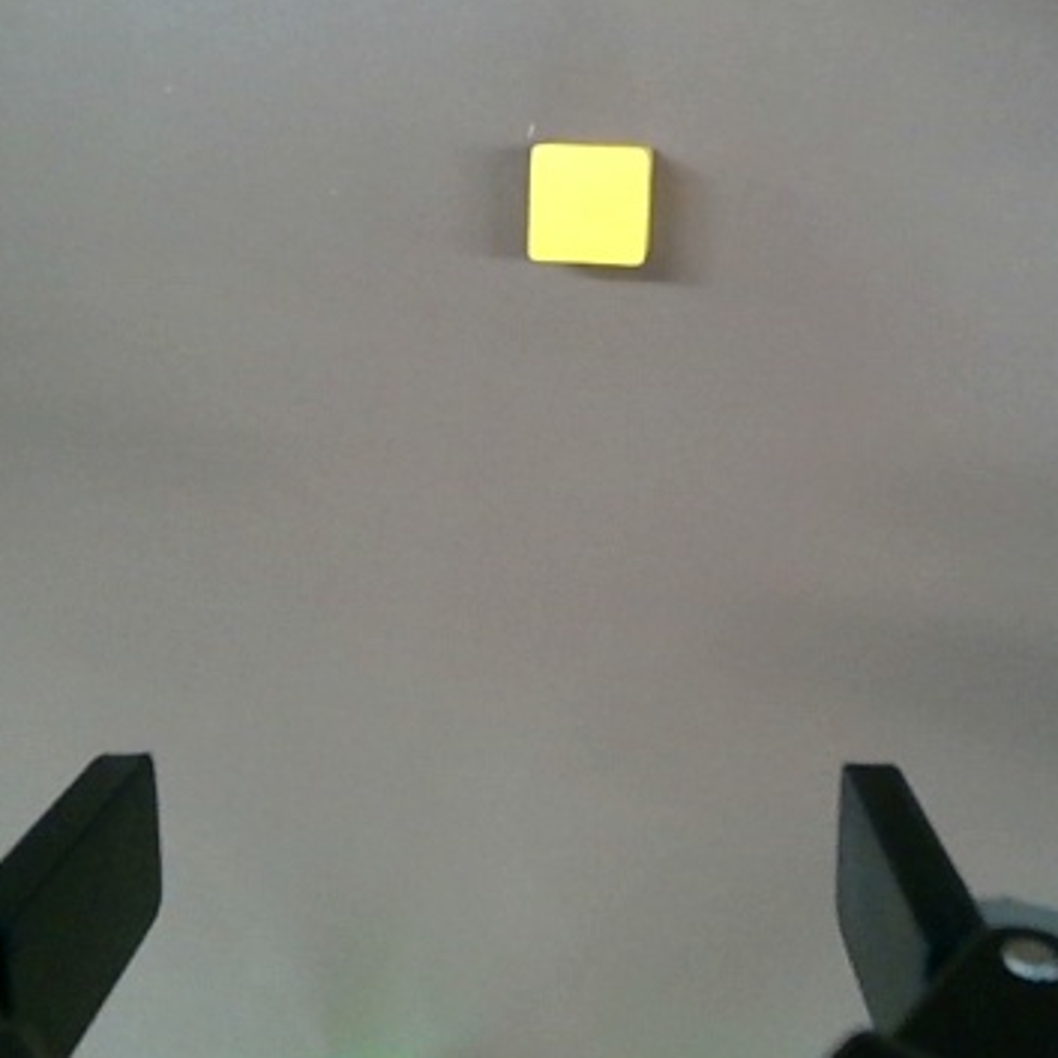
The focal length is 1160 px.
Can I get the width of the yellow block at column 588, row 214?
Approximately 4.9 centimeters.
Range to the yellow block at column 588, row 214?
That's 47.8 centimeters.
